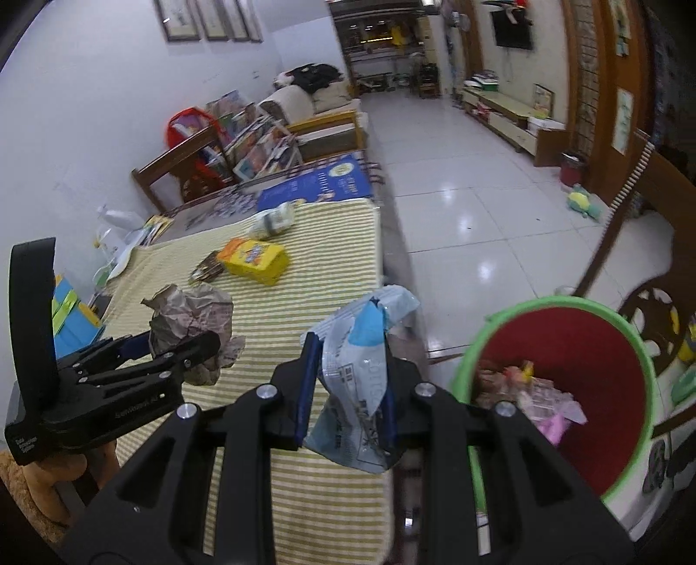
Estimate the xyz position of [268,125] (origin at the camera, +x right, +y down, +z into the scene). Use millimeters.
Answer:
(-543, -1030, 1615)

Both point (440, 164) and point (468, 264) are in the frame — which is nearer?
point (468, 264)

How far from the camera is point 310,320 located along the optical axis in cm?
34.2

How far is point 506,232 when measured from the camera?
1.360m

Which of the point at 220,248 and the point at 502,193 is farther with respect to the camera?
the point at 502,193

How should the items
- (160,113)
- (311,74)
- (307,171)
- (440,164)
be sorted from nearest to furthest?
(307,171) < (160,113) < (440,164) < (311,74)

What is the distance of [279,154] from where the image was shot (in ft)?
5.073

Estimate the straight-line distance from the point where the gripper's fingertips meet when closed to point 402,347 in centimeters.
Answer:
18.1

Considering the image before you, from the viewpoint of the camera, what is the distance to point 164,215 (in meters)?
0.803

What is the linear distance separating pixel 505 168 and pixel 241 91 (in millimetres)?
2282

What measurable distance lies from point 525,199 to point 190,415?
2.035m

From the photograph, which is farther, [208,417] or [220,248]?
[220,248]

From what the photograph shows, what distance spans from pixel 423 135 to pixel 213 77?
2.169m

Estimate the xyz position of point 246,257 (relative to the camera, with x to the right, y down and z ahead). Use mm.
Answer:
(-160, -25, 411)

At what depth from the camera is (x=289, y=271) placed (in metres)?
0.416

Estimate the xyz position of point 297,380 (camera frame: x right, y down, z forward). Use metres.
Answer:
(-0.017, 0.037, 0.086)

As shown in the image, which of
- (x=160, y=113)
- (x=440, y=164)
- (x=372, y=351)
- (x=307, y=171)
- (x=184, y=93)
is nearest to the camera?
(x=372, y=351)

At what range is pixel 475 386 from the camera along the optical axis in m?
0.270

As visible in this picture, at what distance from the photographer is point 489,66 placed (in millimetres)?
2314

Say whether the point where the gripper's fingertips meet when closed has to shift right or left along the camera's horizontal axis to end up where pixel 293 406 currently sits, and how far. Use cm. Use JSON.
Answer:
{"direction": "left", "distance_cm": 1.7}

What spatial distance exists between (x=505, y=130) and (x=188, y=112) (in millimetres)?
2727

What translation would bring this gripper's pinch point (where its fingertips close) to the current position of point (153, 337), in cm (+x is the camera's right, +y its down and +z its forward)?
(-14.1, 1.0, 2.5)

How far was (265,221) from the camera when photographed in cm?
46.1

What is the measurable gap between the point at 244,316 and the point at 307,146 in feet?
6.293

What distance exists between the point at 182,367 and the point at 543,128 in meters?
2.557

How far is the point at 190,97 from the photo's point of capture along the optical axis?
1.097 m

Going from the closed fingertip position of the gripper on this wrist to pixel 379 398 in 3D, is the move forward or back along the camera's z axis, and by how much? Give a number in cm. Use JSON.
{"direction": "back", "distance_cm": 4.7}
